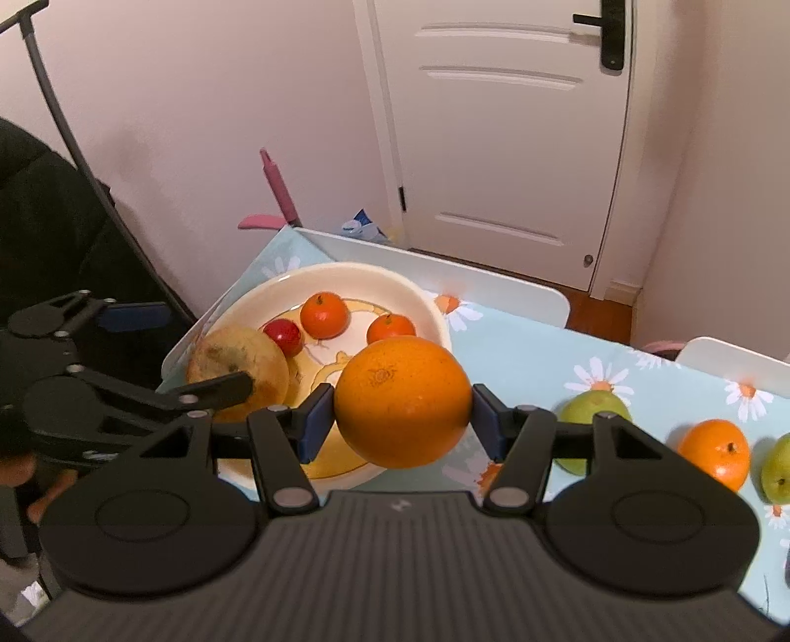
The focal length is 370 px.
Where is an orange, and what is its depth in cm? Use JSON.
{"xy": [404, 393], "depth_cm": 12.0}
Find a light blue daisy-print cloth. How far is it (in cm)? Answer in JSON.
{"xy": [528, 362], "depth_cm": 26.3}
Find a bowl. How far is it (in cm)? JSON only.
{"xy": [371, 291], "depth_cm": 31.0}
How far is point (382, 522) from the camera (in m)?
0.051
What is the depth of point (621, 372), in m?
0.240
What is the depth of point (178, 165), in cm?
62.8
